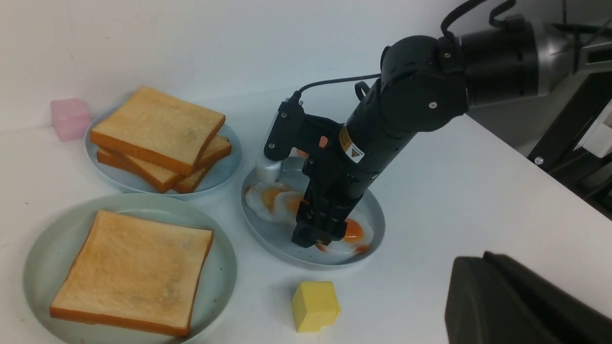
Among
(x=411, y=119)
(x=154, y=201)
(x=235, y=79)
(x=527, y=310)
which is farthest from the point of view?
(x=235, y=79)

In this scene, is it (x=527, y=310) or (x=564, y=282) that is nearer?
(x=527, y=310)

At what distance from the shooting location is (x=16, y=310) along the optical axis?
38.3cm

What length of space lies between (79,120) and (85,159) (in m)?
0.052

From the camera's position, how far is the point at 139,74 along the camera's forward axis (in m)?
0.609

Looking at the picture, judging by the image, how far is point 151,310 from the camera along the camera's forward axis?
38.5cm

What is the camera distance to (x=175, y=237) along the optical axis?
17.69 inches

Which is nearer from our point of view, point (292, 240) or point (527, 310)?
point (527, 310)

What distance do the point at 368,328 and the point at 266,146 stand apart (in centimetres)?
22.7

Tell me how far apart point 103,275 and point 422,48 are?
12.85 inches

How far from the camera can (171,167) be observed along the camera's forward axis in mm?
519

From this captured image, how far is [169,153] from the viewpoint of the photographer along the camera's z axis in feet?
1.691

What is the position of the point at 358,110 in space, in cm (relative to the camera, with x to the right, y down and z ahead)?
(4.6, -5.4, 39.7)

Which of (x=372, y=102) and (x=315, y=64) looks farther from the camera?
(x=315, y=64)

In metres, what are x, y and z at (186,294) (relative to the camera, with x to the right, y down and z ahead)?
(-0.109, 0.111, 0.407)

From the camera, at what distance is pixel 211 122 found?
1.922ft

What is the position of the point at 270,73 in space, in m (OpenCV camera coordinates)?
(-0.060, -0.166, 0.759)

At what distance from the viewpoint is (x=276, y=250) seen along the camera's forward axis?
0.506m

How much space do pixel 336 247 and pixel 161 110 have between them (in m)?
0.281

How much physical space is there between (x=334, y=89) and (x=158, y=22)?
1.420 feet

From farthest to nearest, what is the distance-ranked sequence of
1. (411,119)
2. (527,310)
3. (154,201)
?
(154,201), (411,119), (527,310)

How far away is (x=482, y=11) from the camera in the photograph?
945mm

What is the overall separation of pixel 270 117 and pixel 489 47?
1.574ft
